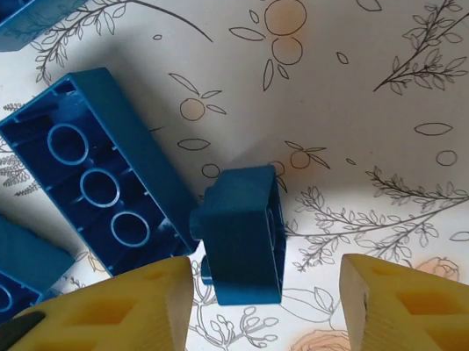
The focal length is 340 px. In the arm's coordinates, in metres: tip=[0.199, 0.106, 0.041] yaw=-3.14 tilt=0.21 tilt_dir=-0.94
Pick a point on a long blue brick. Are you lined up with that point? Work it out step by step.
Long blue brick: at (93, 176)
Spot straight below the gripper: (267, 266)
Gap right in the image ≈ -0.056 m
Gap up in the image ≈ 0.021 m
Image right, in the arm's axes = (cos(yaw), sin(yaw)) = (cos(-3.14), sin(-3.14)) = (-1.000, -0.002)
Image up, in the arm's axes = (-sin(yaw), cos(yaw)) = (0.002, -1.000)
Move = gap right * image right + gap up * image up = -0.056 * (-1.000, -0.002) + 0.021 * (0.002, -1.000) = (0.056, -0.021) m
Target = tip + move = (0.199, 0.106) + (0.056, -0.021) = (0.255, 0.085) m
Distance to move = sqrt(0.056^2 + (-0.021)^2) = 0.060 m
Lined up (within 0.02 m)? 0.060 >= 0.02, so no
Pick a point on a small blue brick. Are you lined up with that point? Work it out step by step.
Small blue brick: at (242, 232)
Spot straight below the gripper: (267, 266)
Gap right in the image ≈ -0.007 m
Gap up in the image ≈ 0.011 m
Image right, in the arm's axes = (cos(yaw), sin(yaw)) = (cos(-3.14), sin(-3.14)) = (-1.000, -0.002)
Image up, in the arm's axes = (-sin(yaw), cos(yaw)) = (0.002, -1.000)
Move = gap right * image right + gap up * image up = -0.007 * (-1.000, -0.002) + 0.011 * (0.002, -1.000) = (0.007, -0.011) m
Target = tip + move = (0.199, 0.106) + (0.007, -0.011) = (0.206, 0.095) m
Distance to move = sqrt(0.007^2 + (-0.011)^2) = 0.013 m
Lined up (within 0.02 m)? 0.013 < 0.02, so yes
